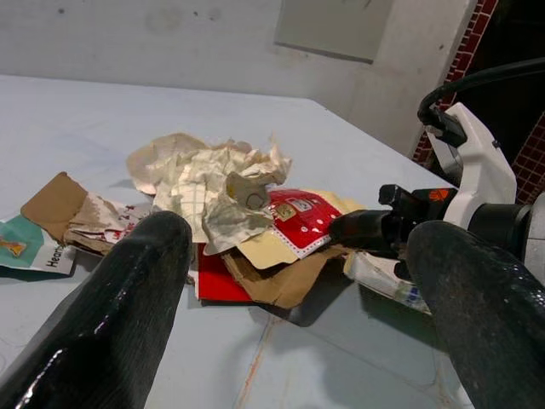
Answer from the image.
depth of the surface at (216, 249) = 25.1cm
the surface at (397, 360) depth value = 22.3cm
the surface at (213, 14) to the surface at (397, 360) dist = 81.7cm
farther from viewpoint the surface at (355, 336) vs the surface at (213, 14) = the surface at (213, 14)
